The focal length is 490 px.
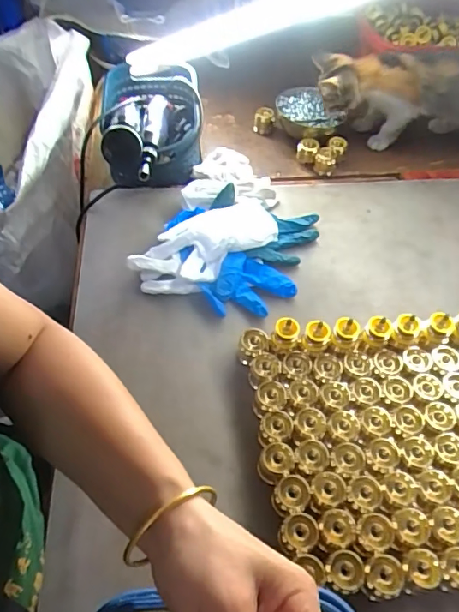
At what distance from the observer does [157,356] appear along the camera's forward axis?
0.539 m

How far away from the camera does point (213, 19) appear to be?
32.30 inches

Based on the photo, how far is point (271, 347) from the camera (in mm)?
515

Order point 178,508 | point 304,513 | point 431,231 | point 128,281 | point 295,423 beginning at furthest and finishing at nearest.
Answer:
point 431,231, point 128,281, point 295,423, point 304,513, point 178,508

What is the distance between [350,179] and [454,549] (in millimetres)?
504

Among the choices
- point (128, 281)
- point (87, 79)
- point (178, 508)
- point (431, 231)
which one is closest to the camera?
point (178, 508)

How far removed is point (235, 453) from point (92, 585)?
0.167 metres

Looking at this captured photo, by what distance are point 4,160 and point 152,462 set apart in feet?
2.303

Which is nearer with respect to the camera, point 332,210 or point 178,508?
point 178,508

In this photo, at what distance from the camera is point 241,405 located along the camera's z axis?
505 millimetres

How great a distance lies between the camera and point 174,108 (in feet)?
2.469

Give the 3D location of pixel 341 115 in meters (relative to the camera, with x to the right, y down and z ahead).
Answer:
(0.167, -0.285, 0.735)

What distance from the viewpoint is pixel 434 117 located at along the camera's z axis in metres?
0.732

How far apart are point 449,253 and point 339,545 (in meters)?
0.399

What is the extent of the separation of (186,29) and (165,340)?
2.043ft

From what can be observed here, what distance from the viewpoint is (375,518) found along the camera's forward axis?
0.423 m

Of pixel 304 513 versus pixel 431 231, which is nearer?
pixel 304 513

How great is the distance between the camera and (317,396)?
1.596 feet

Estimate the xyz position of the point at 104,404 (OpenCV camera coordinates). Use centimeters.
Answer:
(-8.4, 6.6, 33.0)

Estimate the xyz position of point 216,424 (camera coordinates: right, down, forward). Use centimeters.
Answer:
(-1.4, 12.1, 50.1)

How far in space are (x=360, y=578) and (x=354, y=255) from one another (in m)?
0.370

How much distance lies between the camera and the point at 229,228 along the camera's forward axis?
594 millimetres
